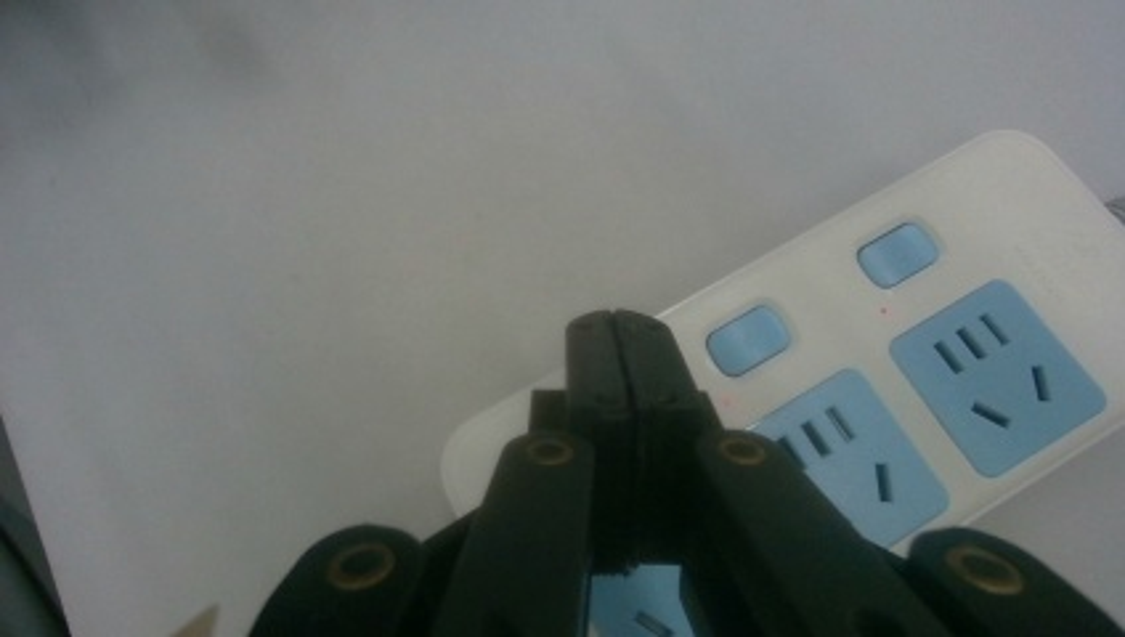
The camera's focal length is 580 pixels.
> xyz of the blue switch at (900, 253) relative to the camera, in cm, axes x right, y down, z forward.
(7.9, -1.6, 13.3)
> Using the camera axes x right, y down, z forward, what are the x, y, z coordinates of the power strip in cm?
(7.7, 0.6, 12.7)
